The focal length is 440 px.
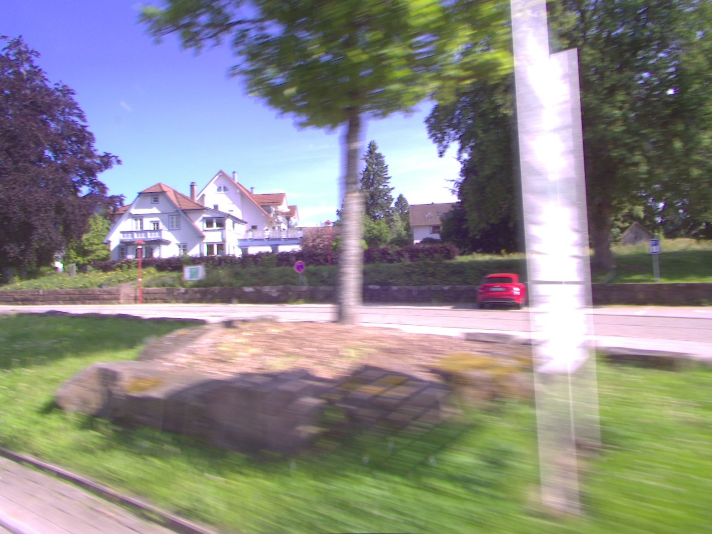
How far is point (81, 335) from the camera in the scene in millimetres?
7296

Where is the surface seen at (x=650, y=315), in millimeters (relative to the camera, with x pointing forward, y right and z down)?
(14393, 9941, 1571)

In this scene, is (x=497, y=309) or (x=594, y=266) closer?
(x=497, y=309)

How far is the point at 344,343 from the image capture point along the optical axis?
4599 millimetres

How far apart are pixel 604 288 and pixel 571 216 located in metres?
19.6

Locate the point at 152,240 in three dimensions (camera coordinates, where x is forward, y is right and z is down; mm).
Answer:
(43328, -19842, -2436)

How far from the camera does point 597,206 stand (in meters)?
22.5

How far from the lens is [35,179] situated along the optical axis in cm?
3003

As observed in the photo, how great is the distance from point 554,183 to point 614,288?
19.8 meters

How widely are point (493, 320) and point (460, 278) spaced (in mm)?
11151

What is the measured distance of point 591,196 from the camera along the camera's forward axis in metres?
22.0

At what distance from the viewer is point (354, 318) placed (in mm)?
5624

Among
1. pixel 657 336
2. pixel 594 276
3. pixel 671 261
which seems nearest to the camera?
pixel 657 336

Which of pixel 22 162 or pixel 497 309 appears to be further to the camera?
pixel 22 162

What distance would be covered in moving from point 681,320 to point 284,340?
13784 millimetres

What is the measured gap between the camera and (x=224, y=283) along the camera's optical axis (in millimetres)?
25923

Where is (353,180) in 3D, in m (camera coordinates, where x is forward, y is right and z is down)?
(5.93, -0.02, -1.12)

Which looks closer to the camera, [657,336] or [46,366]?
[46,366]

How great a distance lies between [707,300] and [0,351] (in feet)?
74.3

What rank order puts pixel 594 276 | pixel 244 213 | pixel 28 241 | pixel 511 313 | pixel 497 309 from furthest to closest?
pixel 244 213 → pixel 28 241 → pixel 594 276 → pixel 497 309 → pixel 511 313

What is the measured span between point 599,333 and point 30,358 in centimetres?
1094

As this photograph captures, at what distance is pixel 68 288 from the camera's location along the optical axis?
84.9 feet

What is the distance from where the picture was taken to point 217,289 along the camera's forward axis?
25.6m
